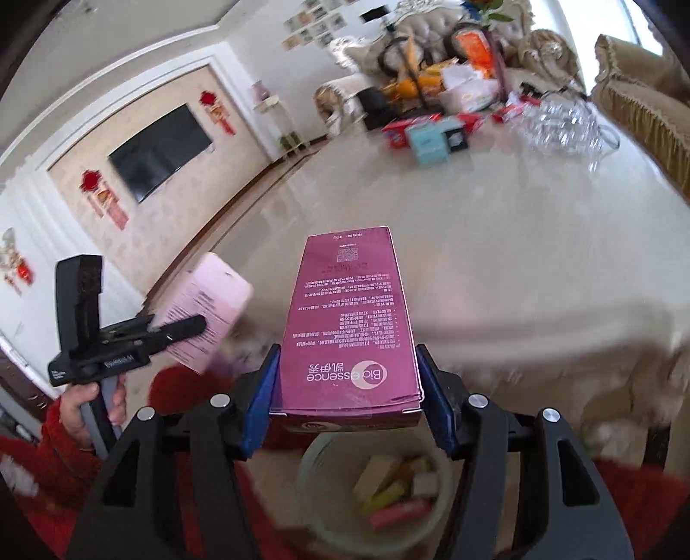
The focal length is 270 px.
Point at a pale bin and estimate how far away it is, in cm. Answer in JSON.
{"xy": [319, 478], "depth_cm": 36.9}
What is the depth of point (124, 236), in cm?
203.0
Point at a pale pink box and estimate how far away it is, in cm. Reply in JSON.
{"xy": [207, 310], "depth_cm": 21.1}
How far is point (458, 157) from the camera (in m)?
0.340
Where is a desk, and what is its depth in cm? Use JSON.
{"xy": [496, 241], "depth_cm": 20.3}
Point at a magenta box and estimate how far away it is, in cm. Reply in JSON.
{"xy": [349, 319], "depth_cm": 11.3}
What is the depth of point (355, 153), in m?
0.555
